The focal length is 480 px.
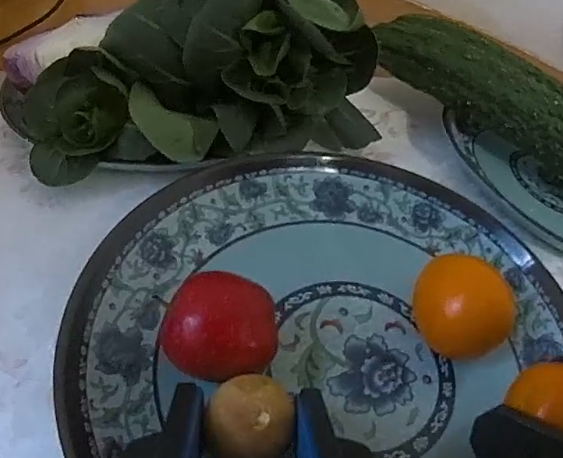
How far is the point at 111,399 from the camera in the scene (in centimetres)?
11.6

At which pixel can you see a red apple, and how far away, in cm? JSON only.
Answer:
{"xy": [218, 325], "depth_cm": 11.5}

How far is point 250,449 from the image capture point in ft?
0.343

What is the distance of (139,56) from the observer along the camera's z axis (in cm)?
17.4

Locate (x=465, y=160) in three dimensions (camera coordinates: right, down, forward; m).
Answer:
(0.090, -0.035, 0.221)

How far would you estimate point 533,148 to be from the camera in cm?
22.3

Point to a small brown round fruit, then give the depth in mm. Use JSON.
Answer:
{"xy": [249, 420], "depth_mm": 105}

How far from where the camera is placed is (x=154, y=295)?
14.6 centimetres

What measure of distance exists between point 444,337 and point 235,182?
94 millimetres

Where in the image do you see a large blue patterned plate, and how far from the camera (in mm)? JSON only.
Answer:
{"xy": [138, 245], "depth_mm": 151}

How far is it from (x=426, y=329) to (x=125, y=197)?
124 millimetres

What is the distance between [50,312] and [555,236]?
0.211 metres

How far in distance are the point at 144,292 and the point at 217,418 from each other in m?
0.054

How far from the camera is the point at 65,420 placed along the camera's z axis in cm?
10.2

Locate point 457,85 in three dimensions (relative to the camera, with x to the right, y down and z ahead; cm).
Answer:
(9.4, -7.8, 23.6)

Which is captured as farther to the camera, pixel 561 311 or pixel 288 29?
pixel 288 29

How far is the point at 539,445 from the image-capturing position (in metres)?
0.096

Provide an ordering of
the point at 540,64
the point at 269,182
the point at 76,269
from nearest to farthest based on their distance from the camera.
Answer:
1. the point at 76,269
2. the point at 269,182
3. the point at 540,64

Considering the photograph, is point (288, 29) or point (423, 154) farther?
point (423, 154)

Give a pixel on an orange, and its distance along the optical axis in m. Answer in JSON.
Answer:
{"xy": [463, 304], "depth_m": 0.133}

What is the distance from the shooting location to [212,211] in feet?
0.566
